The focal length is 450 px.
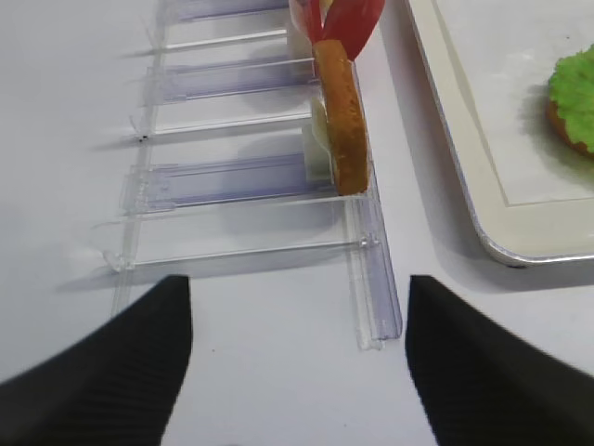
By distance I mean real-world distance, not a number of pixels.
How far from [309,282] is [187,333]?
0.18 m

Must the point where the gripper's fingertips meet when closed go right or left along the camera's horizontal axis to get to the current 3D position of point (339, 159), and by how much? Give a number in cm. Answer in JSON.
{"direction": "right", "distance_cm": 2.3}

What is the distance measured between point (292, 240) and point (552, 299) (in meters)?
0.16

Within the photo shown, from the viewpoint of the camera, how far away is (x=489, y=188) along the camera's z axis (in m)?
0.32

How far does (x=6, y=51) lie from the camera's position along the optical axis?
0.46 metres

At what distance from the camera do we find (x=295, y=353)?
0.889 ft

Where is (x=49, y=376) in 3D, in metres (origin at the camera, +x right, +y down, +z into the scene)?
(-0.039, 0.027, 0.071)

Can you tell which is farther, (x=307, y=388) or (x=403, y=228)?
(x=403, y=228)

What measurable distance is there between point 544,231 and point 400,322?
0.369 ft

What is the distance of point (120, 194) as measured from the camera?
347 millimetres

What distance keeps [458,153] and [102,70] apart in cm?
32.7

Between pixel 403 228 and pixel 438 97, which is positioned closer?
pixel 403 228

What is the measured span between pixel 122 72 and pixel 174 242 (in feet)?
0.65

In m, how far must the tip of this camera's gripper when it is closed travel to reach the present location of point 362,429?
0.16

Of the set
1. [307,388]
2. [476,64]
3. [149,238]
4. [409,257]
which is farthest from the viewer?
[476,64]

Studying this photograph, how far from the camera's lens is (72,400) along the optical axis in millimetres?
63

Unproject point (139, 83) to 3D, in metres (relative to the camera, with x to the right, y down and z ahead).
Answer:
(-0.143, -0.107, 0.413)

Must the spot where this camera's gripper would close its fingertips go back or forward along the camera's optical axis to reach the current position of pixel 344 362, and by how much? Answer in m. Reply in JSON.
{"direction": "forward", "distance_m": 0.144}

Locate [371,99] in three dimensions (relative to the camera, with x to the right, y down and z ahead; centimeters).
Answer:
(6.0, -8.4, 37.4)

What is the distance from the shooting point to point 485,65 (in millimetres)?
377

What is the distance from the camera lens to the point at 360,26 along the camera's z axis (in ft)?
1.11

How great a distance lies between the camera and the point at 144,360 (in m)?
0.09

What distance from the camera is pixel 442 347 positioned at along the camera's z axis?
9.5 cm

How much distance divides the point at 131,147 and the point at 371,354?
0.811ft

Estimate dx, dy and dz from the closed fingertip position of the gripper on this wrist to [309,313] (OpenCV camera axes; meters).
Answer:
(0.006, 0.042, 0.162)

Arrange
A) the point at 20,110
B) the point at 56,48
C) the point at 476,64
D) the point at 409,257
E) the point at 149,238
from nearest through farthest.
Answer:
the point at 409,257, the point at 149,238, the point at 476,64, the point at 20,110, the point at 56,48

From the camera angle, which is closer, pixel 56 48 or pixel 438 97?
pixel 438 97
